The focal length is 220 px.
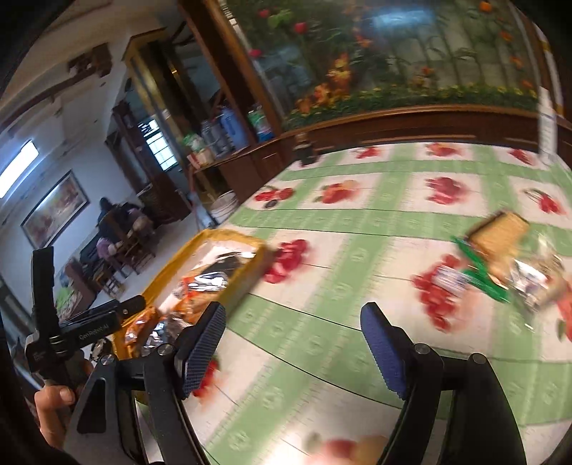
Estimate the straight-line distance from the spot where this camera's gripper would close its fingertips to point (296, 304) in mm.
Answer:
126

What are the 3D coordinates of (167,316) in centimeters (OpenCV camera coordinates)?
(-16.6, 9.3, 25.1)

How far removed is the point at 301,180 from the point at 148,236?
11.355 ft

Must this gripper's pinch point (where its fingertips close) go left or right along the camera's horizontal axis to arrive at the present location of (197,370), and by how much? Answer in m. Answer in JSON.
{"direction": "left", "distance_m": 0.040}

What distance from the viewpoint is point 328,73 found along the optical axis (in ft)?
3.122

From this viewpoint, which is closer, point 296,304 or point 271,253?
point 296,304

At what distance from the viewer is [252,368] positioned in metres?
0.205

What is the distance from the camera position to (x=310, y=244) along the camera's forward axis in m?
0.327

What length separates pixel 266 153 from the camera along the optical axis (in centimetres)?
145.7

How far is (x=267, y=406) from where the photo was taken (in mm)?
166

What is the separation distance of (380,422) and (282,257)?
25.7 centimetres

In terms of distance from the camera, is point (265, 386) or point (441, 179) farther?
point (441, 179)

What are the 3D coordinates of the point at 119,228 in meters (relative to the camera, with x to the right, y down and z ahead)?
(-2.456, -0.255, 2.420)

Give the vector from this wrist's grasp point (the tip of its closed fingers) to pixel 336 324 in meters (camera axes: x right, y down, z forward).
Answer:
(0.044, 0.043, 0.080)

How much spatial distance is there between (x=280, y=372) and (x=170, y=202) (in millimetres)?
3984

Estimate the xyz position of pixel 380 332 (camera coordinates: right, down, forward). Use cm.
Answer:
(3.9, 3.8, 8.7)

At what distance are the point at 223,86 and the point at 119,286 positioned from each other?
119.95 inches

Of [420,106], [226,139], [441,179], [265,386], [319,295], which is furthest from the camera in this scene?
[226,139]

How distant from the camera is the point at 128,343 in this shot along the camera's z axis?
25.1cm

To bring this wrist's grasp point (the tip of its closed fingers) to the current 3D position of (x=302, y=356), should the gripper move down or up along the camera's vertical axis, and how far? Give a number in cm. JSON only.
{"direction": "down", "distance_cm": 7.1}

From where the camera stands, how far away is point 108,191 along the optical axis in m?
3.517

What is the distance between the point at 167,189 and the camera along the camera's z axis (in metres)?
3.348

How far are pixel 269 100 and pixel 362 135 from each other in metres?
0.682

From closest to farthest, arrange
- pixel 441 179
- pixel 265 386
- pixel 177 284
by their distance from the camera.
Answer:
1. pixel 265 386
2. pixel 441 179
3. pixel 177 284

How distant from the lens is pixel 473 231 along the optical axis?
0.167 metres

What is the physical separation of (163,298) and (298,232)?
28.5 cm
